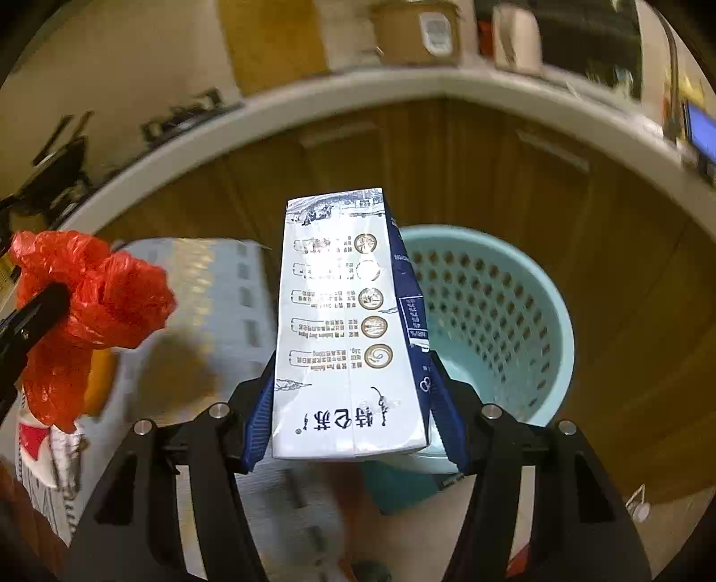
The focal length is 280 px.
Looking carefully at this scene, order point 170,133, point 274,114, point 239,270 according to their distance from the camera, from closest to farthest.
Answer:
point 239,270, point 274,114, point 170,133

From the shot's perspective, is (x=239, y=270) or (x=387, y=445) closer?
(x=387, y=445)

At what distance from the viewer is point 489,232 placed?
0.57 metres

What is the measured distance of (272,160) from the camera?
1.369ft

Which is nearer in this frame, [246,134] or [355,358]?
[355,358]

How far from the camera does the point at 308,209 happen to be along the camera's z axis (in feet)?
0.44

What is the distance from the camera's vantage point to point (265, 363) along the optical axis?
7.18 inches

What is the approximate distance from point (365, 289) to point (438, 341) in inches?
14.32

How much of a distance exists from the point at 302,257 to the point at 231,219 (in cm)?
40.5

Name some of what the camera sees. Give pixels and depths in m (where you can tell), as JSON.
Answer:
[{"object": "light blue perforated waste basket", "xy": [492, 314], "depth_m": 0.343}, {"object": "bag", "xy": [89, 305]}]

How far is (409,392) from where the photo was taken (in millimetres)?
83

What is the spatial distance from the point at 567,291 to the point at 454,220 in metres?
0.35

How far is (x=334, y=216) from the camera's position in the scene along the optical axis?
129 millimetres

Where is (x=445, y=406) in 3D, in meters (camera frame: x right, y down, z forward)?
(0.028, 0.037, 0.079)

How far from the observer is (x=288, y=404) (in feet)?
0.27

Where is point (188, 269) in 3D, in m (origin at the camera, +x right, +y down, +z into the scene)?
(-0.176, -0.023, 0.249)

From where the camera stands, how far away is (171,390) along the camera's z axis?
158mm

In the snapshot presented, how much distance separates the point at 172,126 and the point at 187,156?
29.5 cm
